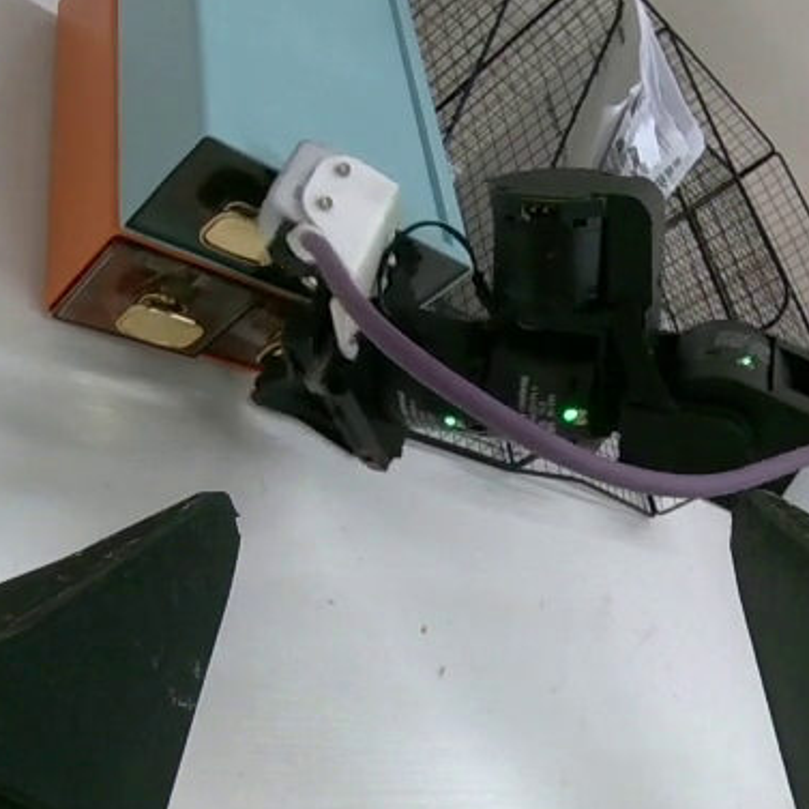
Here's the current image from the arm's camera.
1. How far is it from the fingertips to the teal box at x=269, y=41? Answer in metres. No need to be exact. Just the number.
0.34
